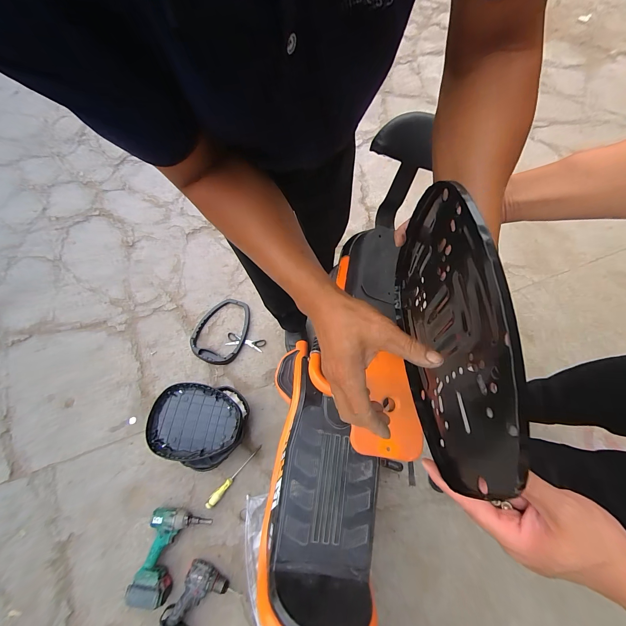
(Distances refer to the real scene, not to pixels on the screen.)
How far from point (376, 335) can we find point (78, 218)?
173.0 centimetres

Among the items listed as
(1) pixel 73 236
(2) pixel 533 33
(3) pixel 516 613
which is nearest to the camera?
(2) pixel 533 33

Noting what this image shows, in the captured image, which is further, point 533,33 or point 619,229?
point 619,229

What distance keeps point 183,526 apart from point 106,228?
4.532ft

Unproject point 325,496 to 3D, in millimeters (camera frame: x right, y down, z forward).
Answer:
(33, 479, 722)

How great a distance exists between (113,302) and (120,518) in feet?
2.759

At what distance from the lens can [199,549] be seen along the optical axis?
36.77 inches

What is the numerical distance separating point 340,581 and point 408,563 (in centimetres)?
40.7

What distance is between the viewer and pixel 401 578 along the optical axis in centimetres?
90.5

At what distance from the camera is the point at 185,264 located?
133.6 centimetres

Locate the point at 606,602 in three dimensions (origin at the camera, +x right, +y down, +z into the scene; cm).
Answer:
(90.4, 89.3, 85.3)

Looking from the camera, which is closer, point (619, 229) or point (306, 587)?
point (306, 587)

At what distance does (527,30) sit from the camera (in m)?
0.251

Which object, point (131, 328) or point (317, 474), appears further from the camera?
point (131, 328)

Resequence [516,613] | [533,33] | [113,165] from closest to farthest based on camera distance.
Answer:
1. [533,33]
2. [516,613]
3. [113,165]

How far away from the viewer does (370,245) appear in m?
0.661

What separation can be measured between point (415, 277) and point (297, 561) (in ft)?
2.394

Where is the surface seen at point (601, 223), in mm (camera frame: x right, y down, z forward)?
(1501, -463, 1440)

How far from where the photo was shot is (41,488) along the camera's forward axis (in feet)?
3.165

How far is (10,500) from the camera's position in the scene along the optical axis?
93.8cm

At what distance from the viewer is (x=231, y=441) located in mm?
938

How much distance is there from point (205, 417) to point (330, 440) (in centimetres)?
47.1

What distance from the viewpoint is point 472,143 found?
29.4 cm
